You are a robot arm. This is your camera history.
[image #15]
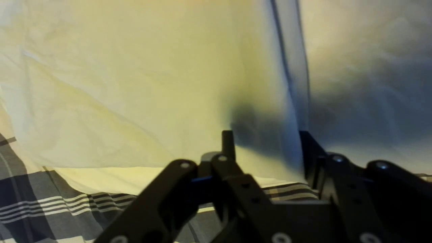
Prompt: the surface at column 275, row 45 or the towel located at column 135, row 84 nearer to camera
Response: the surface at column 275, row 45

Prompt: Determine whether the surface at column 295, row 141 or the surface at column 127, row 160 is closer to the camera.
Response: the surface at column 295, row 141

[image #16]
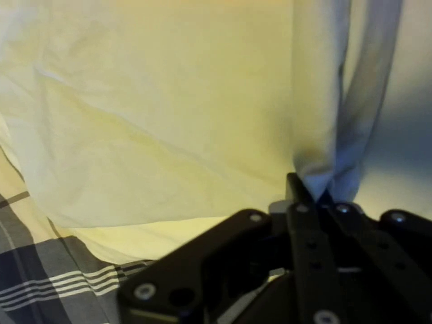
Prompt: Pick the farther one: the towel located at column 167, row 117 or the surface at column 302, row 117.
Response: the towel located at column 167, row 117

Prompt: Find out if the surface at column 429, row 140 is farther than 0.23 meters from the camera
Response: no

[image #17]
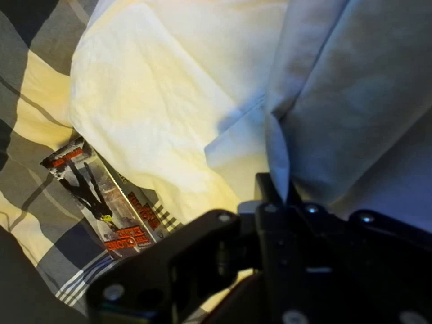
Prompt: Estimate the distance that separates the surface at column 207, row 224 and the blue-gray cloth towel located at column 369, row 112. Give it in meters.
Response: 0.091 meters

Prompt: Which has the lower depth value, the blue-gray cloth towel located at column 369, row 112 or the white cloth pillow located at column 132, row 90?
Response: the blue-gray cloth towel

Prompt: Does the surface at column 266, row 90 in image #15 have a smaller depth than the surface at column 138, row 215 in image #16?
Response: yes

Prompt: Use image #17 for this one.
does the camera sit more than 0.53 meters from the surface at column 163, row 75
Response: no

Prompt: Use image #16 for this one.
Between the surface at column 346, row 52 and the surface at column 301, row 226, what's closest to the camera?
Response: the surface at column 301, row 226

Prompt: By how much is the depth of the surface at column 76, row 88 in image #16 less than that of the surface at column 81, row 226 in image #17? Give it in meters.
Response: 0.251 meters

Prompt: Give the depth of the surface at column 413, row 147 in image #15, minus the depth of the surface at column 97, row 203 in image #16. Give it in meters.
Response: -0.160 meters

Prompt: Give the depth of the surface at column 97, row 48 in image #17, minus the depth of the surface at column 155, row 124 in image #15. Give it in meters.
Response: 0.041 meters

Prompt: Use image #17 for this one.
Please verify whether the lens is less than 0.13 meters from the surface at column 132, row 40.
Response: no

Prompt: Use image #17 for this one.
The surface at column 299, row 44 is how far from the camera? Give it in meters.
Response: 0.147 meters

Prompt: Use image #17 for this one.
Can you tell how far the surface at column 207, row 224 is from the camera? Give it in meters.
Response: 0.115 meters

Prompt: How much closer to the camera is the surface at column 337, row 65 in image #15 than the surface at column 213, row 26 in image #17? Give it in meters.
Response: 0.059 meters

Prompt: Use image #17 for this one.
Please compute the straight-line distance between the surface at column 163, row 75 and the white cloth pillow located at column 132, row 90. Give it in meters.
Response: 0.036 meters

